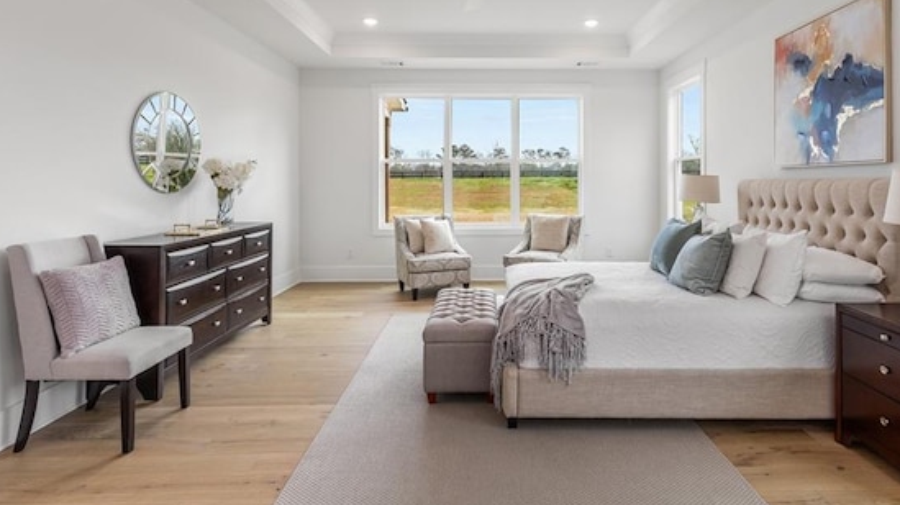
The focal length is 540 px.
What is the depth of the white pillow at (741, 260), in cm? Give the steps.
Edge pixels: (753, 230), (737, 299)
True size ≈ 38.6 cm
Size in the image = √((753 - 737)² + (299 - 230)²) = 71 px
Depth = focal length × true size / size in the image = 540 × 38.6 / 71 = 293.6 cm
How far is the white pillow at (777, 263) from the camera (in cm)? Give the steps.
Edge pixels: (800, 230), (780, 305)
True size ≈ 40.8 cm
Size in the image = √((800 - 780)² + (305 - 230)²) = 78 px
Depth = focal length × true size / size in the image = 540 × 40.8 / 78 = 282.5 cm
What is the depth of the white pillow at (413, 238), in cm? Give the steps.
Edge pixels: (411, 218), (416, 254)
True size ≈ 39.8 cm
Size in the image = √((416 - 411)² + (254 - 218)²) = 36 px
Depth = focal length × true size / size in the image = 540 × 39.8 / 36 = 597.0 cm
